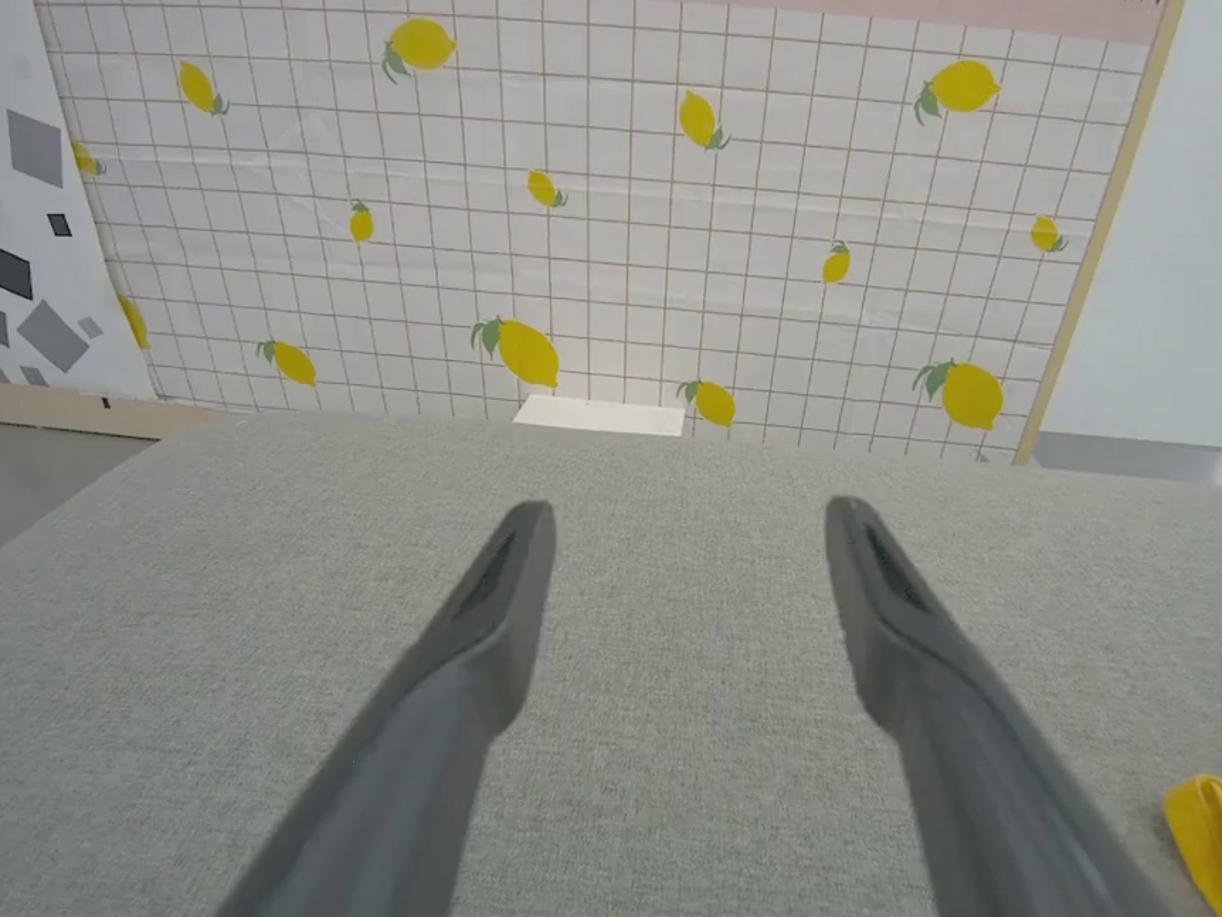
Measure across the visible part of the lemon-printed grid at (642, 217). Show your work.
Real span: about 122.7 cm
Endpoints: (93, 177), (1082, 250)
Span in the image = sqrt((1082 - 93)^2 + (250 - 177)^2) = 992 px
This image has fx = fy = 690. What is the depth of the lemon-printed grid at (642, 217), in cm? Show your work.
Distance from the camera = focal length * real span / span in the image = 690 * 122.7 / 992 = 85.3 cm
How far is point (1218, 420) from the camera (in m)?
1.069
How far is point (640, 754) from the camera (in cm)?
22.2
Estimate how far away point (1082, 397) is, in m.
1.071
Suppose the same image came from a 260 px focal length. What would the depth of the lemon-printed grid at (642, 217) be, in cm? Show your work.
Distance from the camera = focal length * real span / span in the image = 260 * 122.7 / 992 = 32.2 cm
